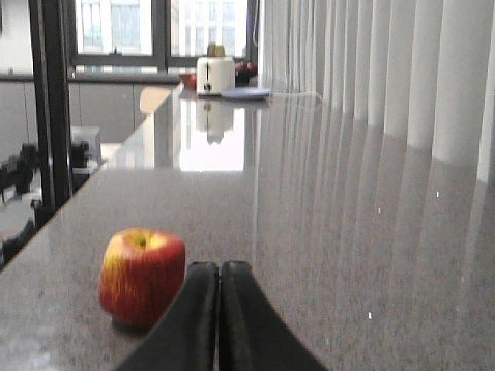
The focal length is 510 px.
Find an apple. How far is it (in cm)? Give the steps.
Pixel: (142, 275)
Edge pixels: (132, 325), (151, 230)
Span in the image = sqrt((151 - 132)^2 + (325 - 230)^2) = 97 px
Real span: about 7.6 cm
Distance = focal length * real span / span in the image = 510 * 7.6 / 97 = 40.0 cm
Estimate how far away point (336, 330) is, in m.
0.398
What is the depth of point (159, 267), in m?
0.374
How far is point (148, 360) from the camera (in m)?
0.081
